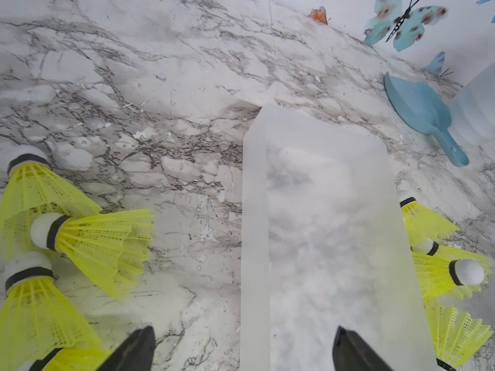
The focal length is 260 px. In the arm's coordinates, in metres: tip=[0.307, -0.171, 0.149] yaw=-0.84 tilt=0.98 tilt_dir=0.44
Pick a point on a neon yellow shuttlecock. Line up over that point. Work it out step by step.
Neon yellow shuttlecock: at (38, 193)
Where the gripper would land: (177, 333)
Offset right in the picture: about -0.107 m
Offset up in the picture: about 0.078 m
Picture right, in the arm's axes = (cos(yaw), sin(yaw)) = (cos(-0.84), sin(-0.84)) = (0.667, -0.745)
Picture up, in the arm's axes = (-sin(yaw), cos(yaw)) = (0.745, 0.667)
Move = offset right * picture right + offset up * picture up = -0.107 * (0.667, -0.745) + 0.078 * (0.745, 0.667) = (-0.013, 0.132) m
Goal = tip + move = (0.307, -0.171) + (-0.013, 0.132) = (0.294, -0.039) m
Distance to move = sqrt((-0.013)^2 + 0.132^2) = 0.133 m
Lined up already (within 0.02 m)? 0.133 >= 0.02, so no
